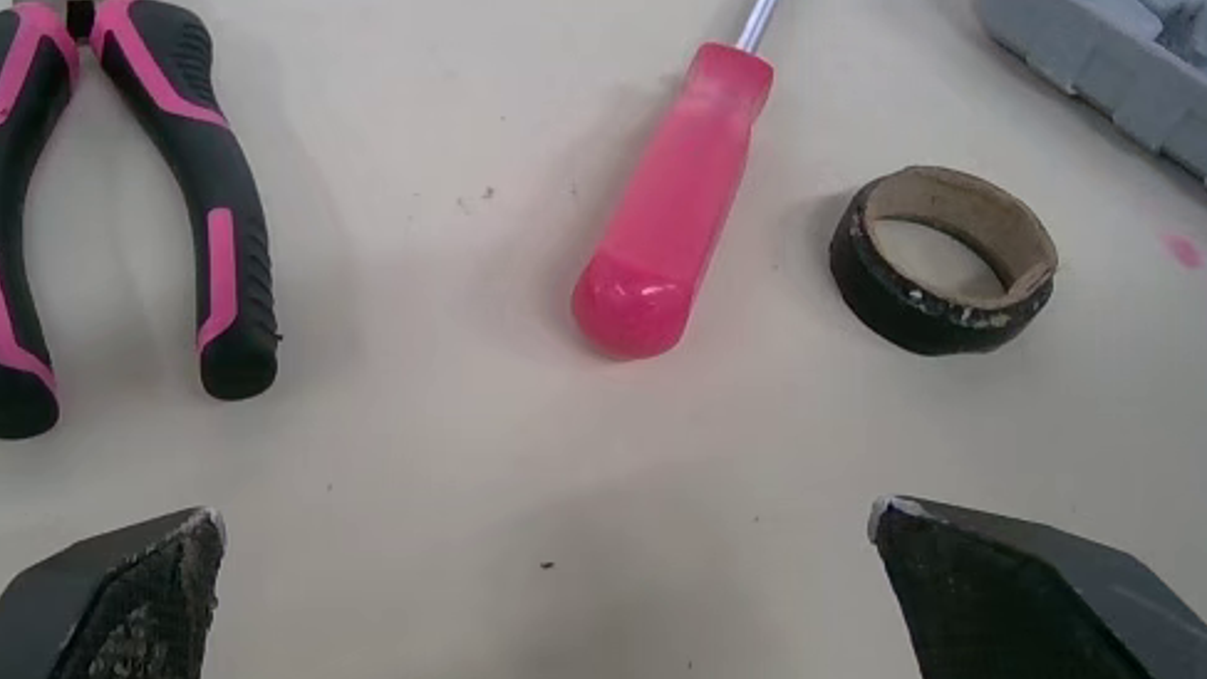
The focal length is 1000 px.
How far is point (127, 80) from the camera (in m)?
0.192
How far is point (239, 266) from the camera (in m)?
0.161
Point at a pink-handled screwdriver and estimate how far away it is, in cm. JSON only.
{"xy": [635, 291], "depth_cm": 17.3}
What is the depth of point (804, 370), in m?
0.185
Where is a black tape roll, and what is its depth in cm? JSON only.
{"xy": [975, 211], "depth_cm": 20.2}
